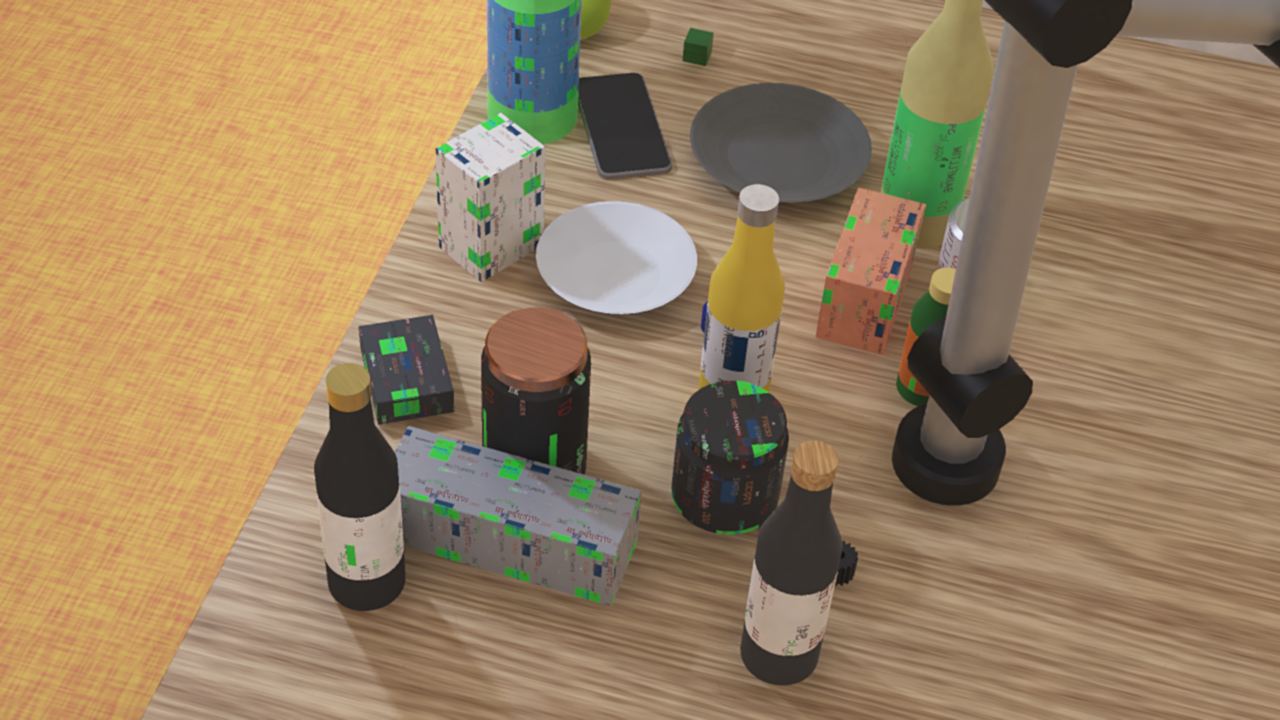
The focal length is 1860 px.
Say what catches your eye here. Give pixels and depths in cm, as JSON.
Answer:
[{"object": "box", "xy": [406, 369], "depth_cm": 155.6}]

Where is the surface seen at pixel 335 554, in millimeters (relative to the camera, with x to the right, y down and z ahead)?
(-225, 144, 1379)

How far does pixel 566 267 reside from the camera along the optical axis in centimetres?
167.9

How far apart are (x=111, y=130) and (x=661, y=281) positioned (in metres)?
1.45

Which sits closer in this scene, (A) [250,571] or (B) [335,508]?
(B) [335,508]

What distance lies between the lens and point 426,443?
1454mm

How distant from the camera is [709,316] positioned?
1504 millimetres

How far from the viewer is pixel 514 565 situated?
1438 millimetres

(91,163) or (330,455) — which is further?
(91,163)

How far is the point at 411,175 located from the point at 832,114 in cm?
110.6

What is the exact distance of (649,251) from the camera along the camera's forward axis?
1.70 meters

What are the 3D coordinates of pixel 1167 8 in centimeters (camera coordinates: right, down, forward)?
(34.8, -23.2, 123.2)

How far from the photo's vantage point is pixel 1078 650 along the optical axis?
4.700 feet

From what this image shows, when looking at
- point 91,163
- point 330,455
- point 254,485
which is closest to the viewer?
point 330,455

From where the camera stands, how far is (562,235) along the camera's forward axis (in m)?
1.69

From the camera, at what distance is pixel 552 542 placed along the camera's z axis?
1402mm

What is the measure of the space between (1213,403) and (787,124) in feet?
1.62

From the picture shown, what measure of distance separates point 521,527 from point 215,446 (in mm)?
1119
